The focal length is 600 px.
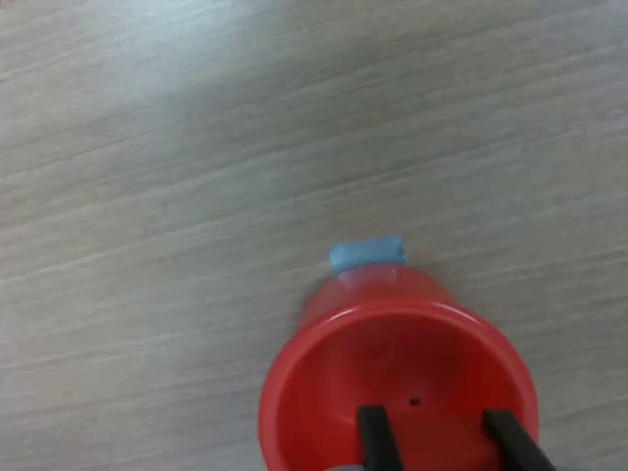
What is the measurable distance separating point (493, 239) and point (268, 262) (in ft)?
0.329

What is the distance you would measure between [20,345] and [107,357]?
0.040m

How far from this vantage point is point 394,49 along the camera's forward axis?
0.248 metres

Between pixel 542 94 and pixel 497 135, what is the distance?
24mm

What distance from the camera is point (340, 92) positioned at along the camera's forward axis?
253 millimetres

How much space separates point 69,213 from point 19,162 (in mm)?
30

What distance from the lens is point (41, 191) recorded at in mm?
264

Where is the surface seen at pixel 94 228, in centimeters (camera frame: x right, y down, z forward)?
(-9.7, -0.4, 26.7)

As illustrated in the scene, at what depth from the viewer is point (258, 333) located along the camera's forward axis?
0.277 metres

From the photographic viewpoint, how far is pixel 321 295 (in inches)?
9.79

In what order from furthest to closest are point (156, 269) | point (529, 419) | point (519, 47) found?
point (156, 269) → point (519, 47) → point (529, 419)

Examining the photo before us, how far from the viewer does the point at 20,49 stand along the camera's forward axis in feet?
0.824

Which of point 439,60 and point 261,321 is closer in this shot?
point 439,60

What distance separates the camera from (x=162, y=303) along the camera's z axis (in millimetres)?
275

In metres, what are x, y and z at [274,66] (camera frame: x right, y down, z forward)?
(-0.016, -0.071, 0.251)

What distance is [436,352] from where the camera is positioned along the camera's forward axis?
26.4 centimetres

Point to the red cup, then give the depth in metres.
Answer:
(398,377), 0.271 metres

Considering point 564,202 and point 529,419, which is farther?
point 564,202
